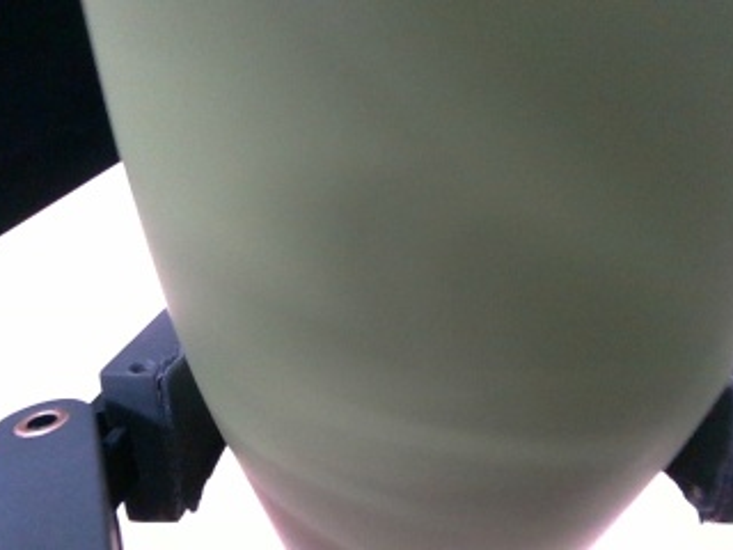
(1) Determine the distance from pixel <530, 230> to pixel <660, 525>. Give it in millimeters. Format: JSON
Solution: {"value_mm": 273}
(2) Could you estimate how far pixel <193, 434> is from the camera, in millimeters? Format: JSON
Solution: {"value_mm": 78}
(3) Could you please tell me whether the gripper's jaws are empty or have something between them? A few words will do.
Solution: Something is between them
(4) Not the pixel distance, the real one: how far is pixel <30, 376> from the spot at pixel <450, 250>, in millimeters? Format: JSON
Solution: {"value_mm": 396}
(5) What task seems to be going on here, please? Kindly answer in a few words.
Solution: Gripping or picking up an object
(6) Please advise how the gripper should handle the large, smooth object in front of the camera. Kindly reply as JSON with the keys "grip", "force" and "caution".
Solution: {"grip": "close the jaws evenly on opposite sides", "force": "gentle but firm enough to prevent slipping", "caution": "move slowly, as the object blocks much of the camera's view and its surface looks smooth"}
